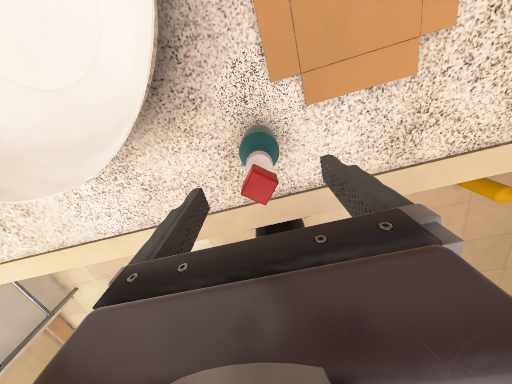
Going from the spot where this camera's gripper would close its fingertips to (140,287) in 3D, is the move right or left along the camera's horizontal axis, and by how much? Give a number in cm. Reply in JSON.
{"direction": "left", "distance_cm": 4.6}

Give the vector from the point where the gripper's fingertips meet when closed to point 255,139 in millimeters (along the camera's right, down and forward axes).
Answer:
(-6, -63, 82)

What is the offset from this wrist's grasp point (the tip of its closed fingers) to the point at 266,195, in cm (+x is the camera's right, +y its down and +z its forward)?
(0.4, 1.1, -1.0)

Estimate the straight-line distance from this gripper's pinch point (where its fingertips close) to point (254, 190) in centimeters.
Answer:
1.5

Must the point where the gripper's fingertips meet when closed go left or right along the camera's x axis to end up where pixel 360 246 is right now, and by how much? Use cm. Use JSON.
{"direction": "right", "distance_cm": 2.6}

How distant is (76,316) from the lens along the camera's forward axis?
6.581 feet

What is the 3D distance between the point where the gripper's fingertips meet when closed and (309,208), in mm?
263

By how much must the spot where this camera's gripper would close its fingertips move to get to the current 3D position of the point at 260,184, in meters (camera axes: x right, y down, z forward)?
(-0.001, 0.001, -0.014)

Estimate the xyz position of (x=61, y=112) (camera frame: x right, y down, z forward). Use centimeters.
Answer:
(-32.9, -13.5, 33.6)

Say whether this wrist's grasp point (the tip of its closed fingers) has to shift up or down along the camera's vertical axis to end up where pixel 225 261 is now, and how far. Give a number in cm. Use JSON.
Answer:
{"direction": "down", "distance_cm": 3.2}

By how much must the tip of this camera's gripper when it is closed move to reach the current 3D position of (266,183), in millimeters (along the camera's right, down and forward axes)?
(4, 0, -15)

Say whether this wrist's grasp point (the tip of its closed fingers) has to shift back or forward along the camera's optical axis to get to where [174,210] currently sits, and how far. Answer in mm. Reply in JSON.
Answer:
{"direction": "back", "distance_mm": 34}

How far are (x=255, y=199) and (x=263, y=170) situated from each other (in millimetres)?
27

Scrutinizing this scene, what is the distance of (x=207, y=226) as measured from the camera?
0.45 meters

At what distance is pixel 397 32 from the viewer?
0.29 m

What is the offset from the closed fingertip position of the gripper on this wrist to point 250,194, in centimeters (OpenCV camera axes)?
(-1.0, 1.0, -1.0)

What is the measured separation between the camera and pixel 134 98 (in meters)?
0.30

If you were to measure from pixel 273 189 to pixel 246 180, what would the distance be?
0.082ft

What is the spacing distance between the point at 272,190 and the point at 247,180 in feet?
0.08

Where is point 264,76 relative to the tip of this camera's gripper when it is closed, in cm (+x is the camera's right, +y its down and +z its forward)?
(0.9, -18.4, 14.3)
